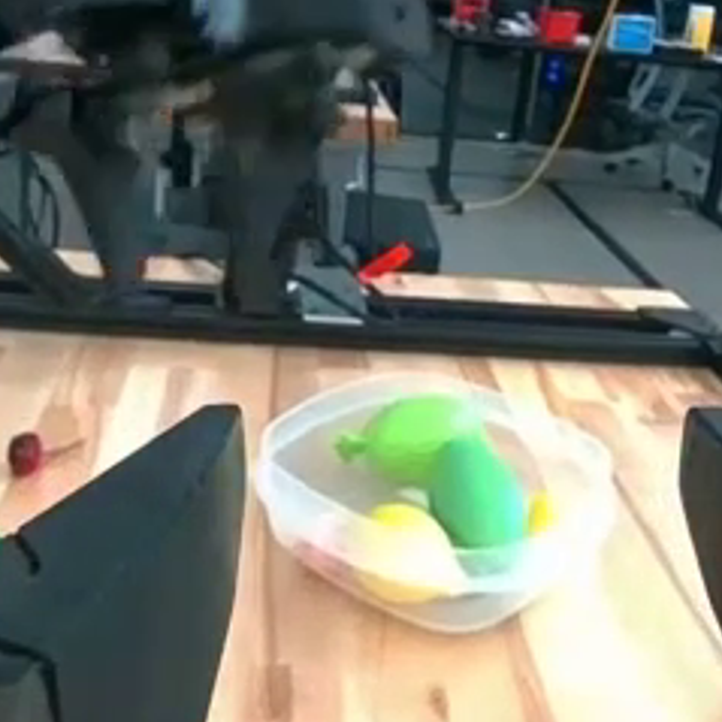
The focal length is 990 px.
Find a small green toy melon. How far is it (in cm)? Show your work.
Position in the image: (418, 421)
Edge pixels: (376, 467), (451, 396)
Size in pixels = sqrt((451 - 376)^2 + (467 - 396)^2) = 103 px
True size: about 5.8 cm
Depth = focal length * true size / size in pixels = 990 * 5.8 / 103 = 55.7 cm
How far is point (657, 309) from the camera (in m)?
0.853
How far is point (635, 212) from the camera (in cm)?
452.8
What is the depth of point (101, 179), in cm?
37.4
